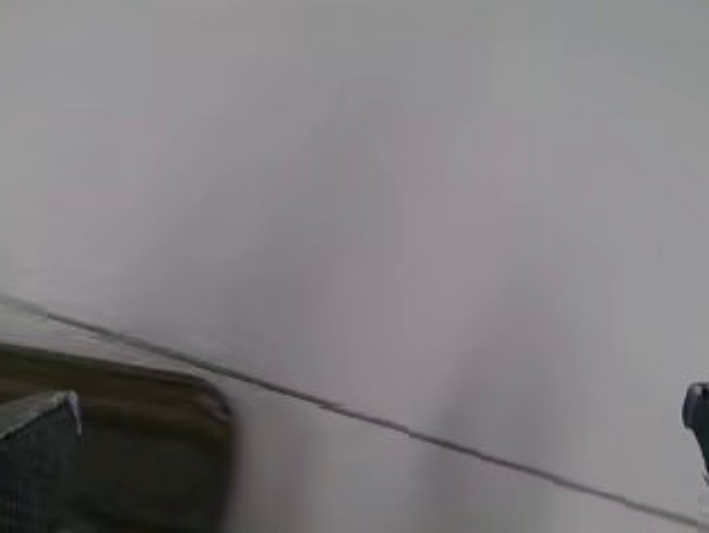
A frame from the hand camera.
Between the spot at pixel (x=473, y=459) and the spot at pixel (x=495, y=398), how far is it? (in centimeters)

1.8 cm

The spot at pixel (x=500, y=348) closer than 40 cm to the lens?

yes

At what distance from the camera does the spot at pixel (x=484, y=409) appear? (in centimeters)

20.7 cm

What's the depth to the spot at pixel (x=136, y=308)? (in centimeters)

21.7 cm

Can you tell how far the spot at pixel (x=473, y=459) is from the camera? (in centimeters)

19.9 cm

